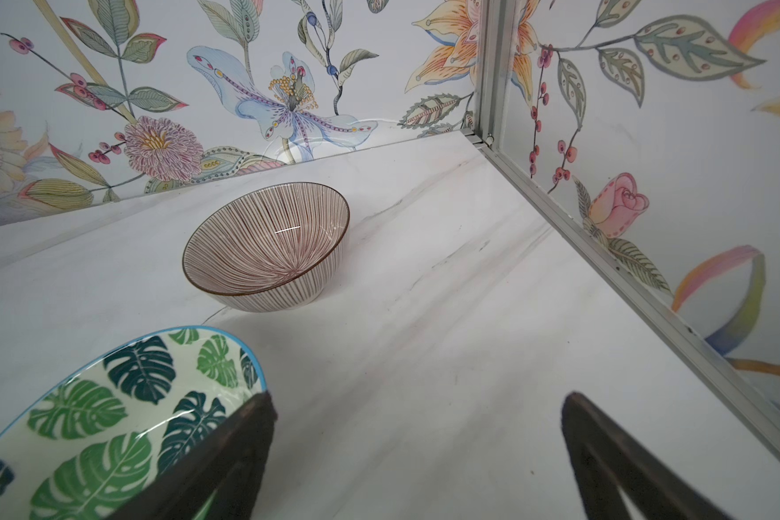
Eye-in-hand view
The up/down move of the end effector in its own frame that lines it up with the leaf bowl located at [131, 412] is 0.064 meters down.
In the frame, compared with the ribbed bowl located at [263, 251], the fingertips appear lower.
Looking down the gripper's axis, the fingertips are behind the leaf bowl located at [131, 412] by 0.045 meters.
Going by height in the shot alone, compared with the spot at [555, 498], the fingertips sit higher.
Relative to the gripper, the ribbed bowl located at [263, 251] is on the left.
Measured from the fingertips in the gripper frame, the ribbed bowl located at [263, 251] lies 0.124 meters left, 0.033 meters down and 0.160 meters forward.
